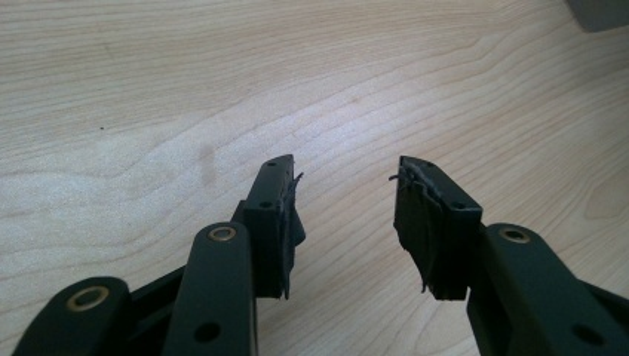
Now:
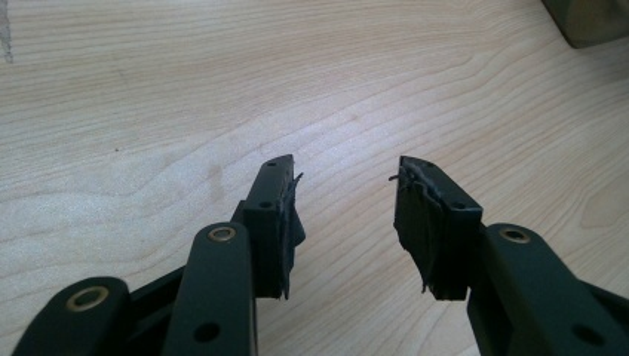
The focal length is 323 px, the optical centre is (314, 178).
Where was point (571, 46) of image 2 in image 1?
[583, 30]
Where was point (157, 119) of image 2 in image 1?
[146, 96]
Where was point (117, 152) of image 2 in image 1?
[103, 130]
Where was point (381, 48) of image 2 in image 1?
[385, 27]
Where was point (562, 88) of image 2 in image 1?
[572, 74]
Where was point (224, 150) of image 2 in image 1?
[217, 131]
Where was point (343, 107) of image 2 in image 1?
[343, 88]
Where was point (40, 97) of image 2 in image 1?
[18, 69]
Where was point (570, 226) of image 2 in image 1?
[574, 216]
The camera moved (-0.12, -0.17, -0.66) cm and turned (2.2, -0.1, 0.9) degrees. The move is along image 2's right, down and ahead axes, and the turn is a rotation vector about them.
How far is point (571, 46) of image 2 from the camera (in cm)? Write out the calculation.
Match in image 1: (583, 30)
Lens distortion: small
With the camera's turn undone = (583, 30) rotated by (-2.2, 0.1, -0.9) degrees = (577, 40)
Disparity in x = 577 - 571 = 6 px, too small to triangulate
Depth by eye: about 26.4 cm
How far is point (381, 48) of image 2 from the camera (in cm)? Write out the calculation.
Match in image 1: (385, 27)
Lens distortion: small
With the camera's turn undone = (385, 27) rotated by (-2.2, 0.1, -0.9) degrees = (382, 41)
Disparity in y = 41 - 48 = -7 px, too small to triangulate
Depth by eye: about 19.1 cm
